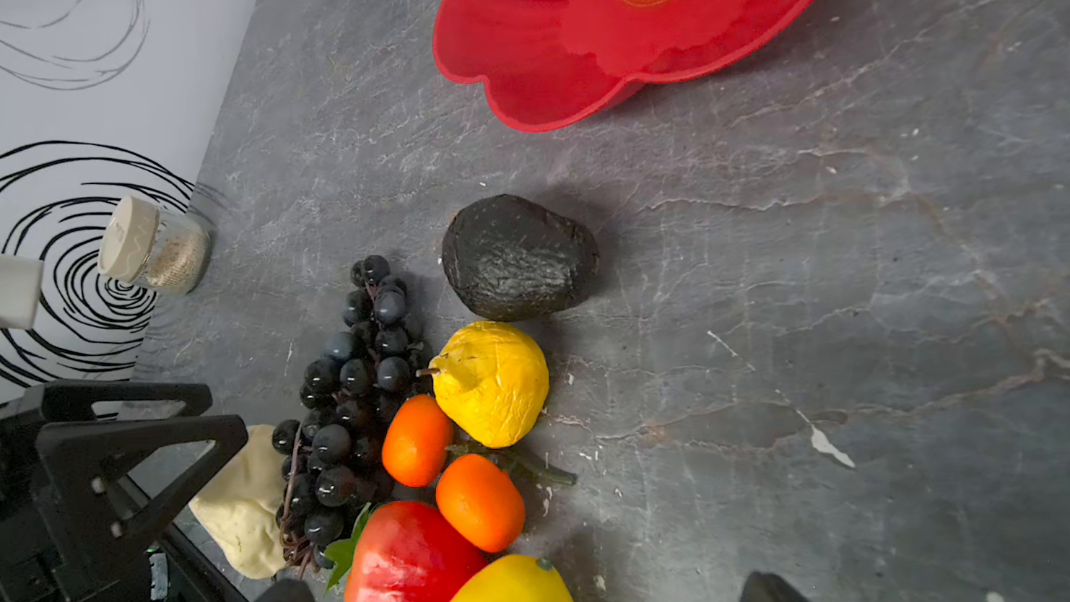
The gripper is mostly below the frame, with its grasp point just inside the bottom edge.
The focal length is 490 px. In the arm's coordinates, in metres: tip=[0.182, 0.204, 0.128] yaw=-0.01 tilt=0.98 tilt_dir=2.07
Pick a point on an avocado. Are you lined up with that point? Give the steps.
Avocado: pixel (520, 258)
Going straight down, the gripper lands at: (701, 552)
Offset right in the picture ≈ -0.048 m
Offset up in the picture ≈ 0.110 m
Picture right, in the arm's axes = (cos(yaw), sin(yaw)) = (cos(-0.01), sin(-0.01)) = (1.000, -0.010)
Picture up, in the arm's axes = (-sin(yaw), cos(yaw)) = (0.010, 1.000)
Move = offset right × picture right + offset up × picture up = -0.048 × (1.000, -0.010) + 0.110 × (0.010, 1.000) = (-0.047, 0.110) m
New position = tip + move = (0.182, 0.204) + (-0.047, 0.110) = (0.135, 0.314) m
Length of the move = √((-0.047)² + 0.110²) = 0.120 m
Lined up (within 0.02 m)? 0.120 ≥ 0.02, so no
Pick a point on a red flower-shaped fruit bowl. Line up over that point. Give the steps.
Red flower-shaped fruit bowl: pixel (567, 21)
Going straight down, the gripper lands at: (701, 552)
Offset right in the picture ≈ -0.044 m
Offset up in the picture ≈ 0.275 m
Picture right, in the arm's axes = (cos(yaw), sin(yaw)) = (cos(-0.01), sin(-0.01)) = (1.000, -0.010)
Picture up, in the arm's axes = (-sin(yaw), cos(yaw)) = (0.010, 1.000)
Move = offset right × picture right + offset up × picture up = -0.044 × (1.000, -0.010) + 0.275 × (0.010, 1.000) = (-0.041, 0.275) m
New position = tip + move = (0.182, 0.204) + (-0.041, 0.275) = (0.141, 0.479) m
Length of the move = √((-0.041)² + 0.275²) = 0.278 m
Lined up to begin with (within 0.02 m)? 0.278 ≥ 0.02, so no
